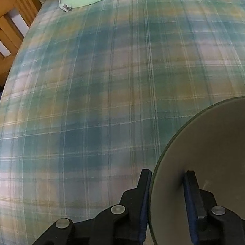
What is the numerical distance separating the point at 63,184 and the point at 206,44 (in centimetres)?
27.7

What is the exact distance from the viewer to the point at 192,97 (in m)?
0.208

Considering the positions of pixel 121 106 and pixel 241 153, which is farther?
pixel 121 106

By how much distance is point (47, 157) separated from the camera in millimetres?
225

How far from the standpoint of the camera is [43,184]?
0.212m

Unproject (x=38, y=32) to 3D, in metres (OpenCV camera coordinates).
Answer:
(-0.203, -0.197, 0.348)

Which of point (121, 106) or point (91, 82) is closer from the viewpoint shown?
point (121, 106)

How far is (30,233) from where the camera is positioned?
0.632ft

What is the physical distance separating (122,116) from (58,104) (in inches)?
3.92

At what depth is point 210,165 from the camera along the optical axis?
109 mm

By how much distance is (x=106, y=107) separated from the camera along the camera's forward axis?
0.230 metres

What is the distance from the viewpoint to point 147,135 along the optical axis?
0.204 meters

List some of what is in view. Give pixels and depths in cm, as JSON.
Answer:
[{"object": "plaid table", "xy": [158, 51], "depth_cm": 24.7}]

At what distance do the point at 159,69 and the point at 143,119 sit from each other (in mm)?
75

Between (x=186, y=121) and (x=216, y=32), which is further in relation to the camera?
(x=216, y=32)

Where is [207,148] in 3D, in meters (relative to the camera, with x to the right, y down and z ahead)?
(0.053, 0.017, 0.105)

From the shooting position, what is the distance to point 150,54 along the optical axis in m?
0.248

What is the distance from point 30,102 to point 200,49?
0.271m
